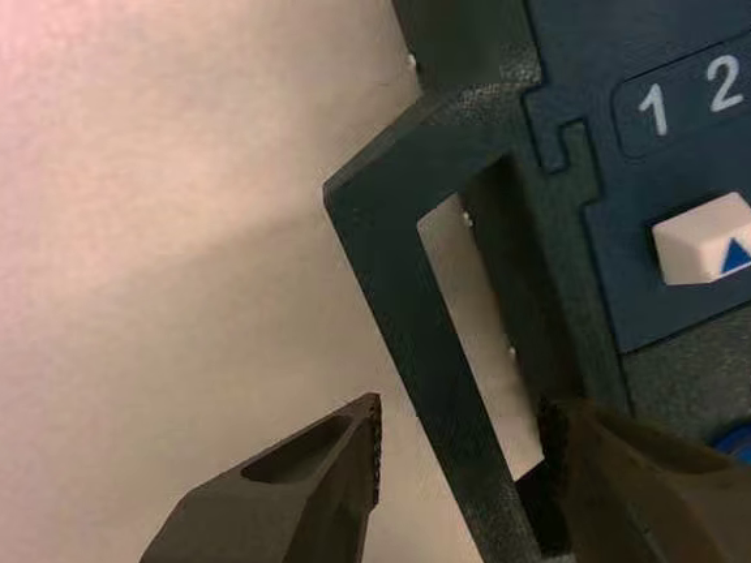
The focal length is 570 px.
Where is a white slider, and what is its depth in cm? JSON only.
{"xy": [709, 239], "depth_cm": 10.8}
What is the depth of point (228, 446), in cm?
21.8
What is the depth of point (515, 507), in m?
0.141
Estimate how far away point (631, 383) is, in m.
0.133
